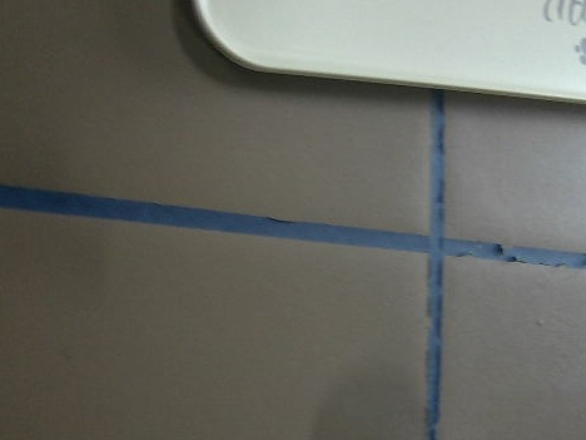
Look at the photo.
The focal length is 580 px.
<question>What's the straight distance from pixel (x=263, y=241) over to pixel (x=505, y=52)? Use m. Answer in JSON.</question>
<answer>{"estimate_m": 0.200}</answer>
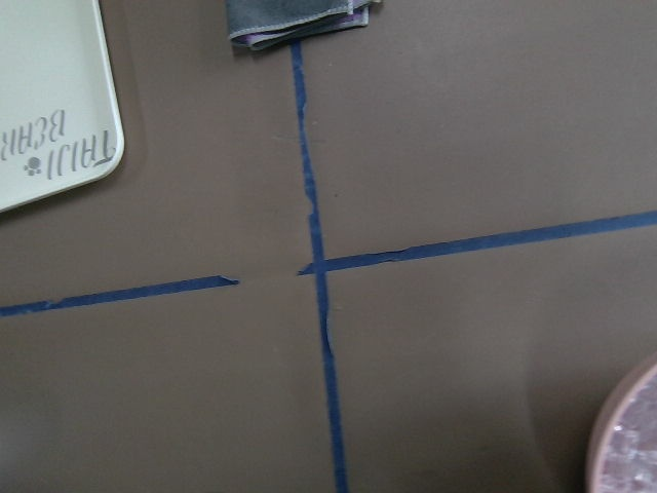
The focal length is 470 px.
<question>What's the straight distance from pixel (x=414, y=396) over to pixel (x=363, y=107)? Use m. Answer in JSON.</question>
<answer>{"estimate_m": 0.242}</answer>
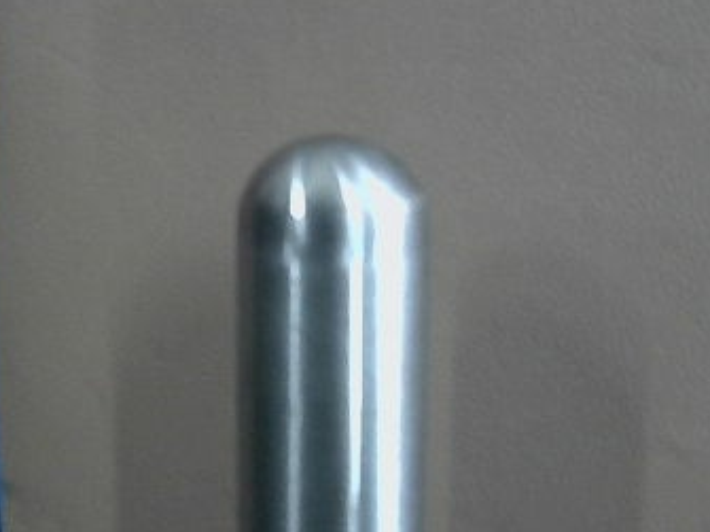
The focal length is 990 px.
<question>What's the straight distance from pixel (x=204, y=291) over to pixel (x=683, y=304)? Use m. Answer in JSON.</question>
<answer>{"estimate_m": 0.079}</answer>
